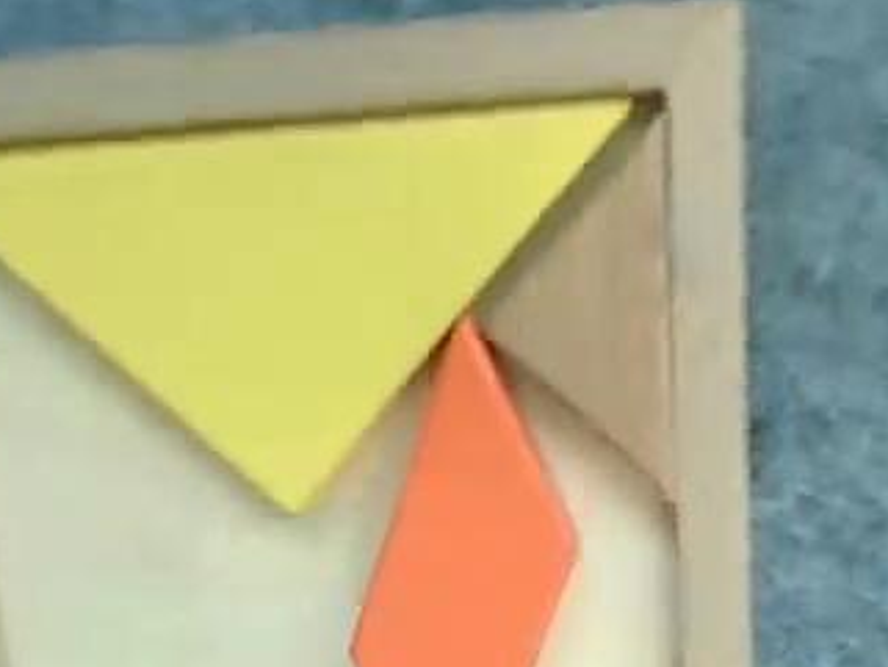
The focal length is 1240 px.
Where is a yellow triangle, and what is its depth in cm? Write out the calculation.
Pixel: (272, 275)
Edge pixels: (265, 126), (295, 509)
Apparent size = √((295 - 265)² + (509 - 126)²) = 384 px
Actual size ≈ 4.9 cm
Depth = focal length × actual size / apparent size = 1240 × 4.9 / 384 = 15.8 cm
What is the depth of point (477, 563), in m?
0.165
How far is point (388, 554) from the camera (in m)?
0.168
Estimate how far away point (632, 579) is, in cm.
17.2
